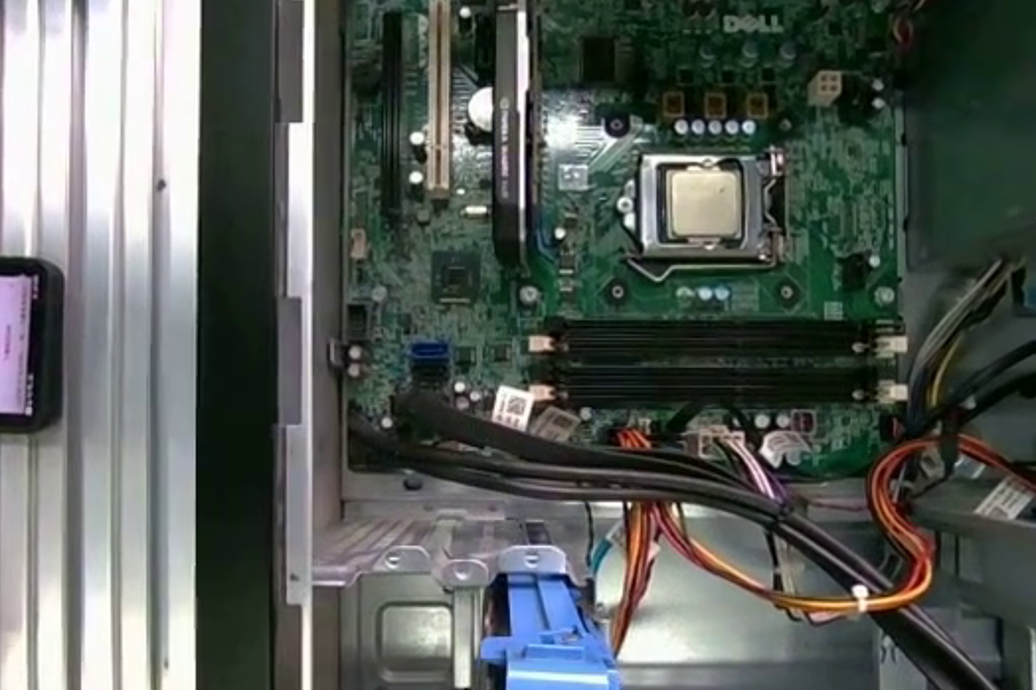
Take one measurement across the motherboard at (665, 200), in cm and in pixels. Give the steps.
Real span ≈ 24.2 cm
Edges: (346, 194), (896, 206)
Span in pixels = sqrt((896 - 346)^2 + (206 - 194)^2) = 550 px
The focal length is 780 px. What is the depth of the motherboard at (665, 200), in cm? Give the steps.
Depth = focal length * real span / span in pixels = 780 * 24.2 / 550 = 34.3 cm
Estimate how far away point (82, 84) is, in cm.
36.4
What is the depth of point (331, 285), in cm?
32.4
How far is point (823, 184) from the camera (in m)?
0.343
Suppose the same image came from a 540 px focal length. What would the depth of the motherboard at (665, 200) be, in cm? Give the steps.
Depth = focal length * real span / span in pixels = 540 * 24.2 / 550 = 23.8 cm
